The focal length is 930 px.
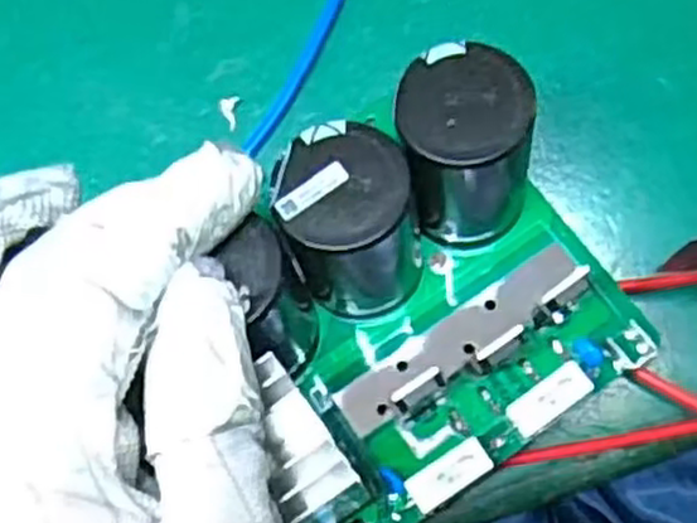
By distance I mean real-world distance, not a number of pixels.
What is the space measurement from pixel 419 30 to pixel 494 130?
0.085 metres

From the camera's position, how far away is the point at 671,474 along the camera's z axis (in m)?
0.338

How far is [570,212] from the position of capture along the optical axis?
27.8 centimetres

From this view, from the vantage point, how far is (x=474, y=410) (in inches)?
9.69

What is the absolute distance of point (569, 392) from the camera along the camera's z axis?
23.7 cm

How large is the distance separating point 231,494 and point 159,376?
31 mm

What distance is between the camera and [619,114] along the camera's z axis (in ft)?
0.928

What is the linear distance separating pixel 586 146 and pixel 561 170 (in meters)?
0.011

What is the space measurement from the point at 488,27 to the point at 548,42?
0.019 m

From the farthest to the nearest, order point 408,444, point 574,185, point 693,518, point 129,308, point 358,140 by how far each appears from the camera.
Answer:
point 693,518 → point 574,185 → point 408,444 → point 358,140 → point 129,308

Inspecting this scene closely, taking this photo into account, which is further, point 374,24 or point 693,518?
point 693,518

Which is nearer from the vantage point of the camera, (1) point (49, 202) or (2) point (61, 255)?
(2) point (61, 255)

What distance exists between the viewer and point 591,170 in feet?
0.920

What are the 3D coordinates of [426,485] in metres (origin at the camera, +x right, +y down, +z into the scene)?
(0.020, 0.057, 0.231)

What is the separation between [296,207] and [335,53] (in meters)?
0.094

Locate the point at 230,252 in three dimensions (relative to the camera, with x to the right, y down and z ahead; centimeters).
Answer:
(-2.7, -0.2, 21.1)

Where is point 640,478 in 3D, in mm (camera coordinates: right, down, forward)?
(110, 81, 341)

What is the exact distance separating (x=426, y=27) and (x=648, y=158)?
80 millimetres

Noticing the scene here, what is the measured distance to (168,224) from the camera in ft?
0.638

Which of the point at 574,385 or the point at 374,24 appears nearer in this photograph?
the point at 574,385

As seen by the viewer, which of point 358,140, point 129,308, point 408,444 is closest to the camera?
point 129,308

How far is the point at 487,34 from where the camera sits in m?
0.287

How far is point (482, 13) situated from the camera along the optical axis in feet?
0.943
